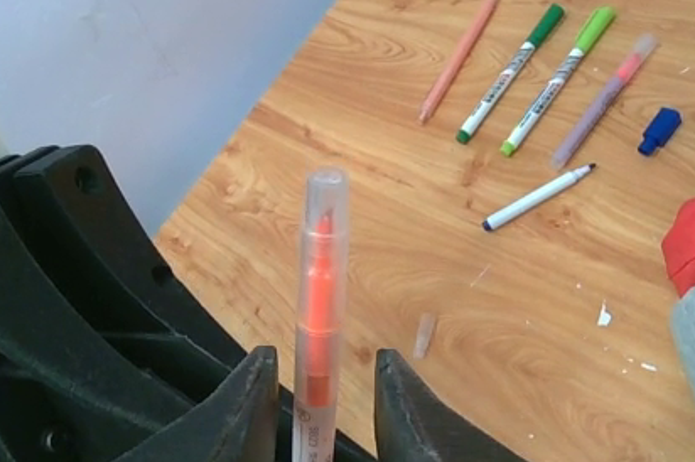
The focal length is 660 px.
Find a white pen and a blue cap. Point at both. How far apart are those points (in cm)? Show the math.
White pen: at (603, 17), depth ≈ 50.4 cm
Blue cap: at (667, 120), depth ≈ 43.0 cm
Difference across the image ≈ 9.8 cm
Depth difference = 50.4 − 43.0 = 7.4 cm
Total distance = √(difference across the image² + depth difference²) = √(9.8² + 7.4²) = 12.3 cm
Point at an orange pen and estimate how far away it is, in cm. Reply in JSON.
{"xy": [326, 233], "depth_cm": 12.7}
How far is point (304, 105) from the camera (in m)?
0.692
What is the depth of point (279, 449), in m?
0.162
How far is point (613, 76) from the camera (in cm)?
47.5
